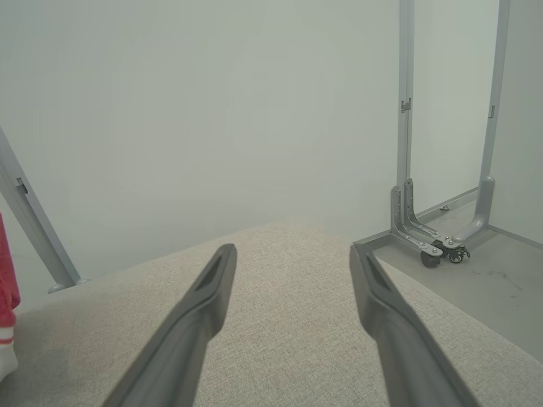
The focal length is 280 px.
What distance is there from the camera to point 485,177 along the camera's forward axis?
0.801 m

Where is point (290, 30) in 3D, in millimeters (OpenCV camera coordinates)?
(47, -416, 701)

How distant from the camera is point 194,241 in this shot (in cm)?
75.4

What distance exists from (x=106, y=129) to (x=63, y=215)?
21.5 centimetres

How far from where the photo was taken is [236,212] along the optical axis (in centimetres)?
77.4

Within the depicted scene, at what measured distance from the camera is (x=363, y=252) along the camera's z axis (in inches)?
3.78

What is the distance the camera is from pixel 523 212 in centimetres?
72.3

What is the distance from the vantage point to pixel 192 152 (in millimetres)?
698

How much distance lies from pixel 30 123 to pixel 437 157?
1135 millimetres

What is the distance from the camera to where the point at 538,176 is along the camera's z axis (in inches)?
26.24

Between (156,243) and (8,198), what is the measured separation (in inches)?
12.17

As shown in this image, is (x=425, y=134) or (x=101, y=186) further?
(x=425, y=134)

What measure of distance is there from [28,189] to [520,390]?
0.827m

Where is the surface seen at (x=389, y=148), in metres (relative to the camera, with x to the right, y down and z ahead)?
(0.381, -0.178, 0.895)

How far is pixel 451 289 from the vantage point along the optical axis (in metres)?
0.750

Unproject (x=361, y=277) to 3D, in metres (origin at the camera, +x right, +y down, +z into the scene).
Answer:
(0.030, 0.025, 0.089)

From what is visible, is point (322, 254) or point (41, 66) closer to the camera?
point (322, 254)

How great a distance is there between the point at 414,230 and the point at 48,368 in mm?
1047

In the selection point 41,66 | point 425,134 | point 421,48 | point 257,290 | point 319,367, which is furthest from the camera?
point 425,134

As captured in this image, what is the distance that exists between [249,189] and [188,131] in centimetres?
20.9

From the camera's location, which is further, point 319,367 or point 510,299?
point 510,299

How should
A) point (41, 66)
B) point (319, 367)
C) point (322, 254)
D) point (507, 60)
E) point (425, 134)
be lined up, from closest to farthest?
point (319, 367)
point (322, 254)
point (41, 66)
point (507, 60)
point (425, 134)

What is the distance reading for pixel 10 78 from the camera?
0.553m
